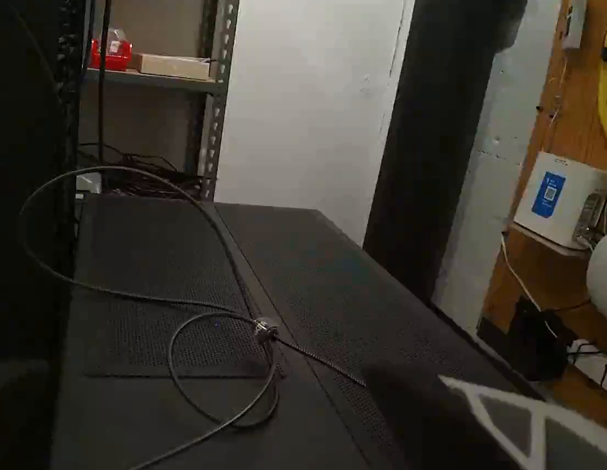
between pixel (123, 9) and pixel (20, 276) which is further from camera
Reply in plain English.
The farther one is pixel (123, 9).

Could you work out the distance between pixel (521, 462) and pixel (604, 99)? Reply in plain English.
142 cm or so.

From where this photo was taken, how far away is pixel (447, 60)? Reply in plain English.
About 164 cm from the camera.

Distance of pixel (604, 99) from the lens? Reply in plain English.
Maybe 128 cm.

